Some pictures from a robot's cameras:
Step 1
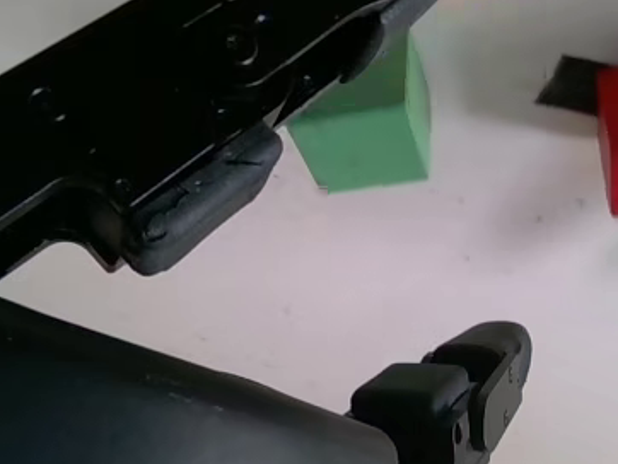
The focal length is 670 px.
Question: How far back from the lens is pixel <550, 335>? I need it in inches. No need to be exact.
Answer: 18

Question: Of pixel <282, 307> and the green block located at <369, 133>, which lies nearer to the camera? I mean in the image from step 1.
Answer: green block located at <369, 133>

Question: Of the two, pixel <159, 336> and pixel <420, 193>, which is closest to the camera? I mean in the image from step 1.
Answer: pixel <420, 193>

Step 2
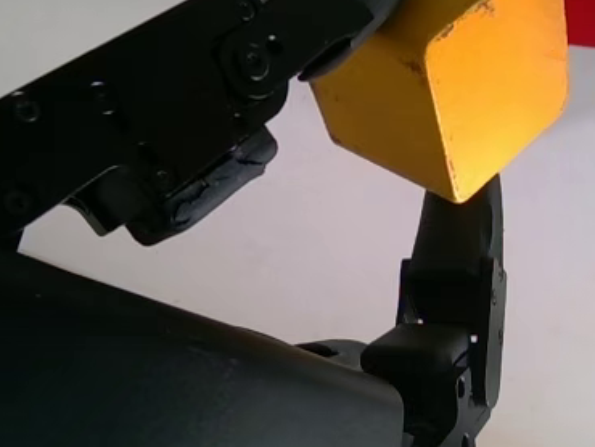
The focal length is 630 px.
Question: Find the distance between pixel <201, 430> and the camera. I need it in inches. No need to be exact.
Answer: 3

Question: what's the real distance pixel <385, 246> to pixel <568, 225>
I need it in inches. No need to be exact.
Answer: 5

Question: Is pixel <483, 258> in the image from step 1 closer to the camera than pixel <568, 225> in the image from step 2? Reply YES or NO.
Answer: NO

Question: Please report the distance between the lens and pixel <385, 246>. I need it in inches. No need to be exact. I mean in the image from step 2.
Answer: 17

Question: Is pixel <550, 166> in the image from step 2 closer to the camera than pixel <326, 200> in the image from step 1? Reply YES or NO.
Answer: YES

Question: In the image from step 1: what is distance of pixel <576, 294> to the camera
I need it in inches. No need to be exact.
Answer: 17

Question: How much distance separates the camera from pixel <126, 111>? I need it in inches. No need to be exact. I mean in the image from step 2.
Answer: 3

